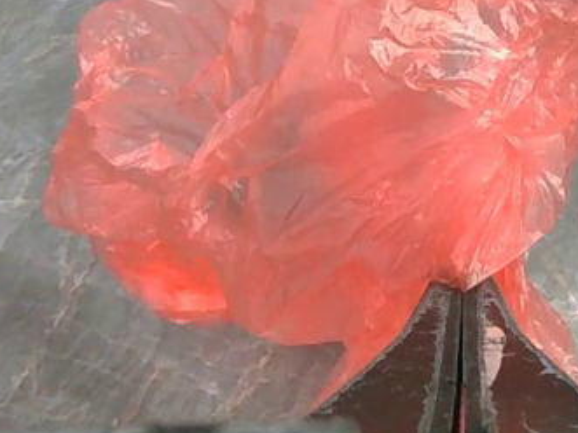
**I'd like the distance from the camera to the spot at pixel (447, 301). I need it in millimetres. Number only.**
123

**Need depth of the spot at pixel (411, 82) from the camera. I need it in millimetres. Number only.**
149

**From where this photo was taken, how far away is the spot at pixel (470, 53) (millimetres)? Number only.**
147

**From this vantage point, how far off is the spot at pixel (451, 159) (millimetres)? Number only.**
143

**please estimate depth for the spot at pixel (493, 2)
I need it in millimetres. Number only.**
151

**what depth is the spot at pixel (564, 405) at
I need it in millimetres. Number only.**
79

**If I'm looking through this camera, how far away is the spot at pixel (416, 128) (millimetres)? Number only.**
148

